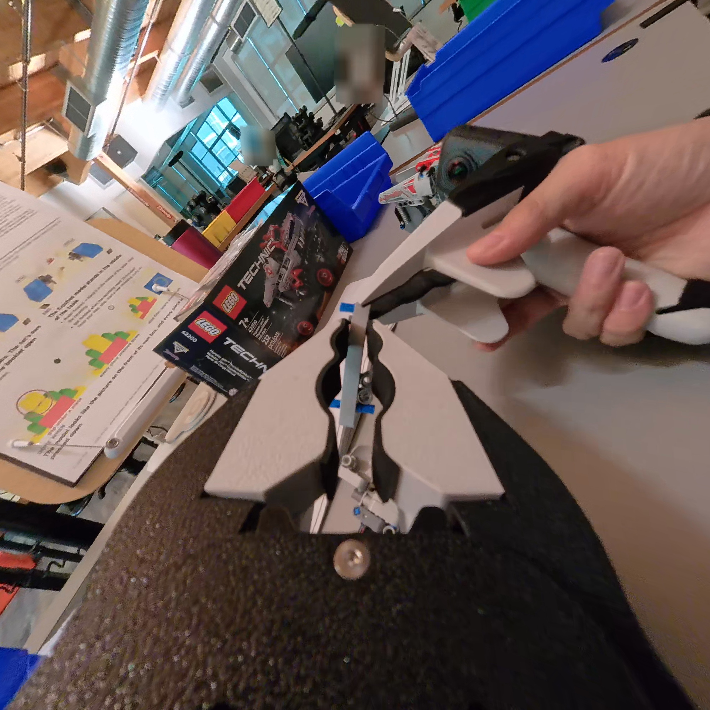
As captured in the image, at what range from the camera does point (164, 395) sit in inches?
14.60

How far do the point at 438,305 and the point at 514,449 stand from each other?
10.0cm

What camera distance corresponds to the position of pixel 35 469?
12.07 inches

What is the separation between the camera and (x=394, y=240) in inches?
17.84

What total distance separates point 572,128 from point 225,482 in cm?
48.8

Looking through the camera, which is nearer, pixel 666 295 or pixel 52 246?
pixel 666 295

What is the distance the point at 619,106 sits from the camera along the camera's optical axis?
0.315m

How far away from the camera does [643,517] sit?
0.130 metres

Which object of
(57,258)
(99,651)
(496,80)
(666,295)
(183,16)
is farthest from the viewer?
(183,16)

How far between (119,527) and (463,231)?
0.498 feet

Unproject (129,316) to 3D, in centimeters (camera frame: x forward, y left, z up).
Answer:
(39.2, 29.6, 5.1)

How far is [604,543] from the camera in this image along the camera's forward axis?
0.133 meters

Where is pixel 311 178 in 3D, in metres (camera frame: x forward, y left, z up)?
(0.678, 0.099, 0.401)

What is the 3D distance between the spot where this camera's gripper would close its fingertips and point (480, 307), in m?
0.070

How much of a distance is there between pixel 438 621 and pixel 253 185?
2.520 metres

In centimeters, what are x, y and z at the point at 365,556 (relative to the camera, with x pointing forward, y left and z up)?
(5.1, -0.2, -3.5)

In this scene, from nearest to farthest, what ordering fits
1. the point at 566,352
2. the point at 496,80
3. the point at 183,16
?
the point at 566,352 < the point at 496,80 < the point at 183,16

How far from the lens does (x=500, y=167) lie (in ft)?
0.434

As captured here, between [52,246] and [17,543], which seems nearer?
[52,246]

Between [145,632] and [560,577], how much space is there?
6.6cm

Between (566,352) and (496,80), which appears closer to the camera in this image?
(566,352)

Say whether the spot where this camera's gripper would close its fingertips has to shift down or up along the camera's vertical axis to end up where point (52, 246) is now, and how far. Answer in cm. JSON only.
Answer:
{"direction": "up", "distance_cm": 12.7}

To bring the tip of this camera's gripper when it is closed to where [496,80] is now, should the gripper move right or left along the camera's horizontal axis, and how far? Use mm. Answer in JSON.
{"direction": "right", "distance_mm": 236}

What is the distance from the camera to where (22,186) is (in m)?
4.638

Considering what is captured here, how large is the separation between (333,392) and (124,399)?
0.366 m

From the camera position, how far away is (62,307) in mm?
367

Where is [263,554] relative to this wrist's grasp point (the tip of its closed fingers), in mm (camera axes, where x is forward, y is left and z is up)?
(-102, 15, -48)
